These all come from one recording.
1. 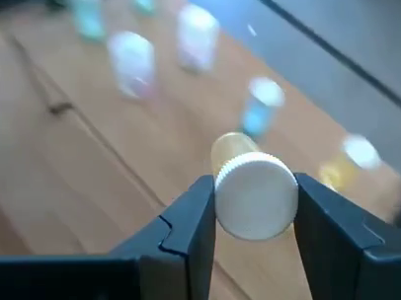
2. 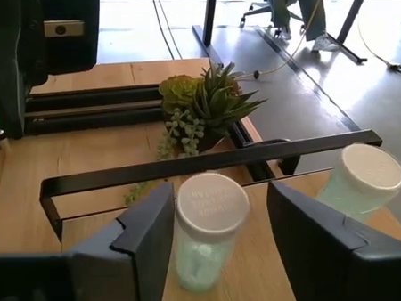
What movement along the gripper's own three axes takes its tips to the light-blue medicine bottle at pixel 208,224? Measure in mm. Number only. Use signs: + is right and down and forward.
[-7, +4, -14]
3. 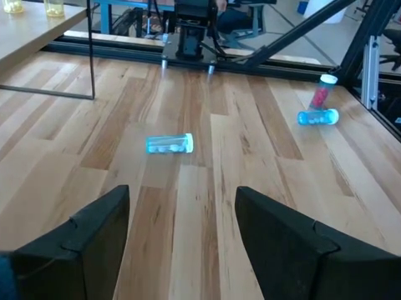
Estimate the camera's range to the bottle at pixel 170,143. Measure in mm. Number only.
372
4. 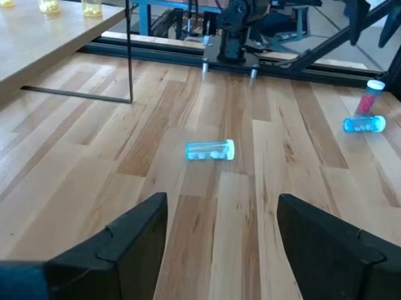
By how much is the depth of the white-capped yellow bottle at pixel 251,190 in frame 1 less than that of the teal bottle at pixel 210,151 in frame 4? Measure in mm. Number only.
277
